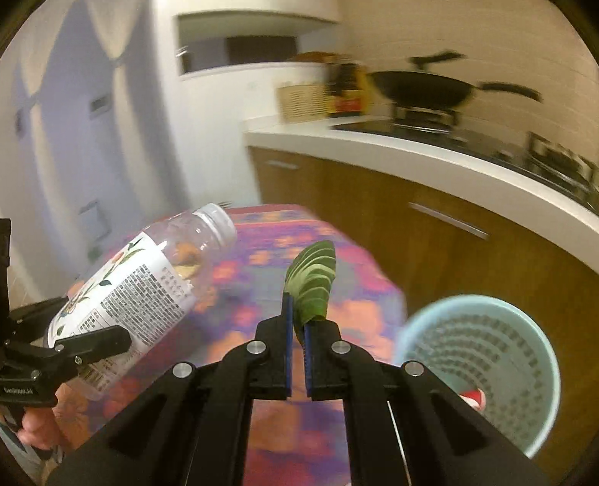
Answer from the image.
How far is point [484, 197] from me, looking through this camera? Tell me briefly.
Roughly 253 mm from the viewpoint.
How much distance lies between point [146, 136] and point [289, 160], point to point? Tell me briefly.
Approximately 692 mm.
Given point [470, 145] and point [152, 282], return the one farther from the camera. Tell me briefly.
Looks like point [470, 145].
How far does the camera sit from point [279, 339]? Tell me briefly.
The depth is 84 mm.
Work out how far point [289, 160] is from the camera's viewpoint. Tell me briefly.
Approximately 628 mm.
